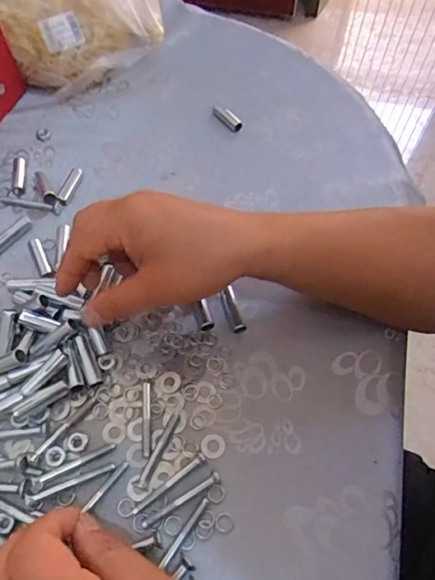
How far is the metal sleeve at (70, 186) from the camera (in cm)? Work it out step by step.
Opposite edges: (80, 168), (60, 202)
Actual span ≈ 3.7 cm
Apparent span = sqrt((80 - 60)^2 + (202 - 168)^2) = 39 px
Focal length ≈ 470 px
Distance from the camera = focal length * actual span / apparent span = 470 * 3.7 / 39 = 44.6 cm
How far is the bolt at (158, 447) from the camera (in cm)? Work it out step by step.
Opposite edges: (177, 412), (139, 488)
Actual span ≈ 5.9 cm
Apparent span = sqrt((177 - 139)^2 + (488 - 412)^2) = 85 px
Distance from the camera = focal length * actual span / apparent span = 470 * 5.9 / 85 = 32.6 cm
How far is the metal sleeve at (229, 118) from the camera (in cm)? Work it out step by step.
Opposite edges: (212, 106), (240, 129)
Actual span ≈ 3.9 cm
Apparent span = sqrt((240 - 212)^2 + (129 - 106)^2) = 36 px
Distance from the camera = focal length * actual span / apparent span = 470 * 3.9 / 36 = 50.9 cm
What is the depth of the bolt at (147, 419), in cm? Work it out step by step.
Opposite edges: (146, 380), (146, 457)
Actual span ≈ 5.5 cm
Apparent span = 457 - 380 = 77 px
Distance from the camera = focal length * actual span / apparent span = 470 * 5.5 / 77 = 33.6 cm
